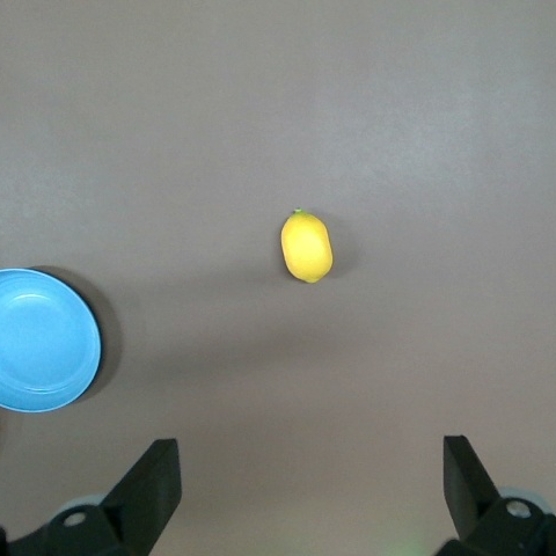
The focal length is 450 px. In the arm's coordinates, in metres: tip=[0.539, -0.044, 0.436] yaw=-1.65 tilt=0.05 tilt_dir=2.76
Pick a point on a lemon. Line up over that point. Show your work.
Lemon: pixel (305, 236)
Going straight down, the gripper lands at: (335, 270)
Error right in the image: about -0.036 m
Error up in the image: about 0.047 m
Image right, in the arm's axes = (cos(yaw), sin(yaw)) = (cos(-1.65), sin(-1.65)) = (-0.079, -0.997)
Image up, in the arm's axes = (-sin(yaw), cos(yaw)) = (0.997, -0.079)
Move = error right * image right + error up * image up = -0.036 * (-0.079, -0.997) + 0.047 * (0.997, -0.079) = (0.050, 0.032) m
Target = tip + move = (0.539, -0.044) + (0.050, 0.032) = (0.589, -0.012) m
Length of the move = sqrt(0.050^2 + 0.032^2) = 0.059 m
Lined up before moving (within 0.02 m)? 0.059 >= 0.02, so no
